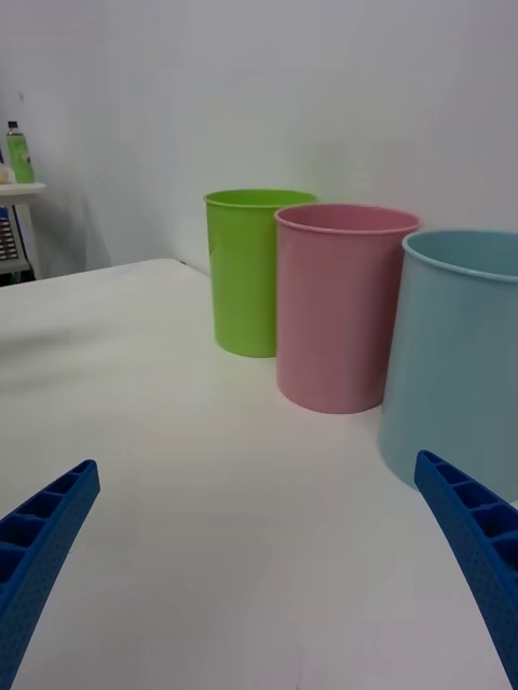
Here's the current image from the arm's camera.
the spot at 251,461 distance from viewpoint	44 cm
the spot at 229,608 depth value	31 cm
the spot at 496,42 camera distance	40 cm
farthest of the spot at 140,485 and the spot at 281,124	The spot at 281,124
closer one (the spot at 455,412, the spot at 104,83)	The spot at 455,412
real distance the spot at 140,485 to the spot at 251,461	11 cm
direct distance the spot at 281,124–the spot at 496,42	32 cm
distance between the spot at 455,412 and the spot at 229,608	24 cm
